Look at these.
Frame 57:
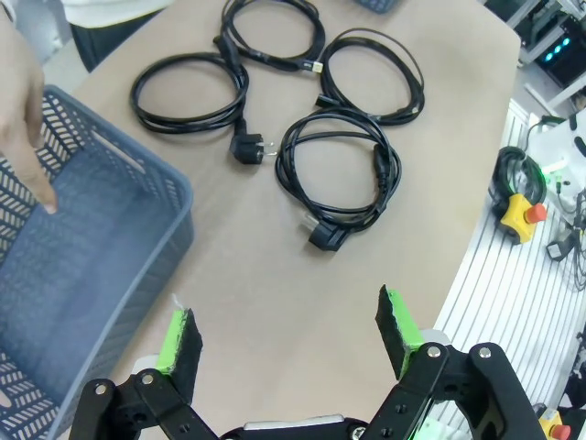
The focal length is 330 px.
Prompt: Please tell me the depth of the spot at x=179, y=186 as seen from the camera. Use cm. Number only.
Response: 26.3

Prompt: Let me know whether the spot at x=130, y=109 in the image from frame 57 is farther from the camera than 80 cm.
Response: nope

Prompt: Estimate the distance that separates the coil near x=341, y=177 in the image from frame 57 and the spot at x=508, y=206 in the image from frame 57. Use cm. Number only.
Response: 43.1

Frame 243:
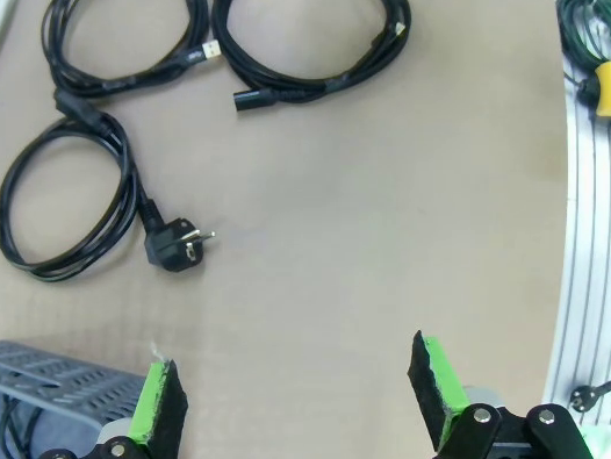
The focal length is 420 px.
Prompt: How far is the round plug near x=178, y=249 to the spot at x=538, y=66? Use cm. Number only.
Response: 35.4

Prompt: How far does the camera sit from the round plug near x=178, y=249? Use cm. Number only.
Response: 29.6

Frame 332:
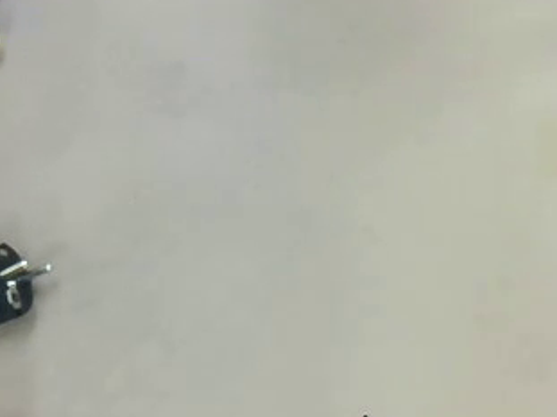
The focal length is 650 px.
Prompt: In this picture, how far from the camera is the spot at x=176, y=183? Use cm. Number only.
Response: 32.6

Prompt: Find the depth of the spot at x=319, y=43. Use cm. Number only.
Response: 34.8

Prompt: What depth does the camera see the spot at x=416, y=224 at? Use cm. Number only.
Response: 33.6

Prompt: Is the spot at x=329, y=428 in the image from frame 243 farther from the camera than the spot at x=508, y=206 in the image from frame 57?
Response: nope

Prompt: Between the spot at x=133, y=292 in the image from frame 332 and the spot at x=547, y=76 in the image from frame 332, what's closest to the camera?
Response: spot at x=133, y=292 in the image from frame 332

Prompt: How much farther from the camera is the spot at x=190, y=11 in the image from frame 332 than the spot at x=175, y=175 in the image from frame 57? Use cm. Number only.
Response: 9.3

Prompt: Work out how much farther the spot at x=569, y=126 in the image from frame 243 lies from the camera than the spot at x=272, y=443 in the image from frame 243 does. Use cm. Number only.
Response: 16.7

